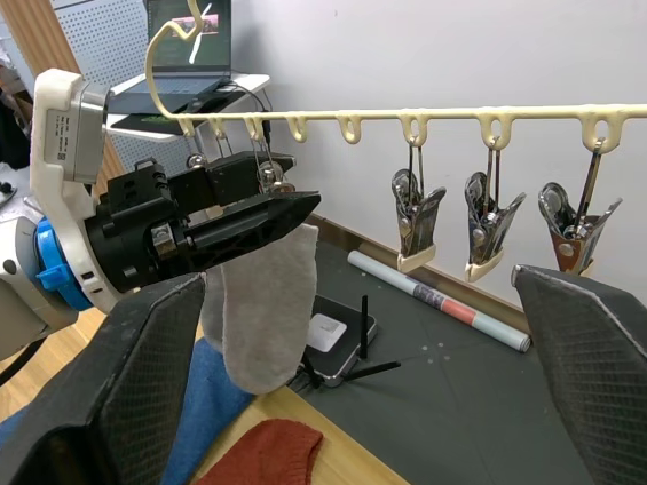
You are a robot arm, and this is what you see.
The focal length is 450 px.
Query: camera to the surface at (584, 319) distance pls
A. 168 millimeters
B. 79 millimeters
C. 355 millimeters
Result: B.
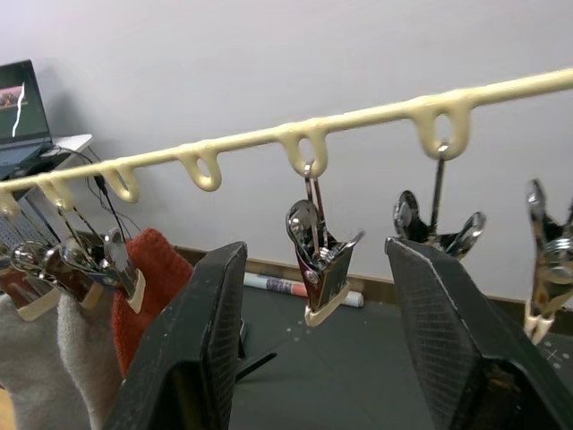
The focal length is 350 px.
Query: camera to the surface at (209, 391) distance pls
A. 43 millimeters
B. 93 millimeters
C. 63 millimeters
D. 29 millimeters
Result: C.
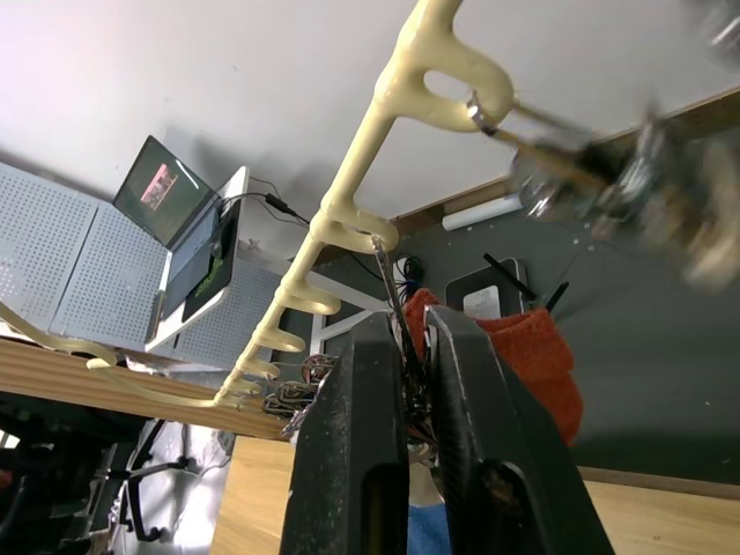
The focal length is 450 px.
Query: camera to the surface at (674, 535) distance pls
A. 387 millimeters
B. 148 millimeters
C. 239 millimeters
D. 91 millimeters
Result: C.
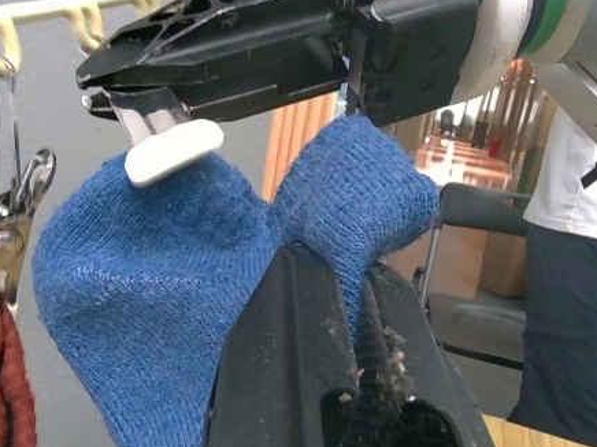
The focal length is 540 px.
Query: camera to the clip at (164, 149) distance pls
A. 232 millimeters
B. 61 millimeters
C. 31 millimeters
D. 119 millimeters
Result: D.
